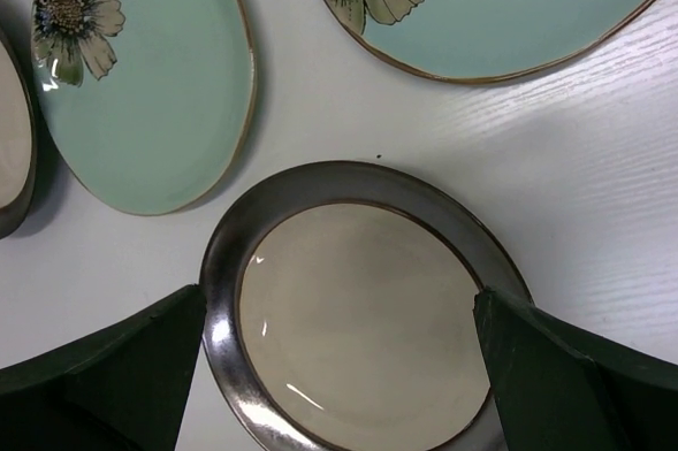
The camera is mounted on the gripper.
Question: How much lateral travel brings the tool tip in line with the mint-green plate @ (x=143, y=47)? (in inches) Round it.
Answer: Left by 5 in.

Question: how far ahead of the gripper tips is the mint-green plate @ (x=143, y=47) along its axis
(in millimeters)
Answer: 223 mm.

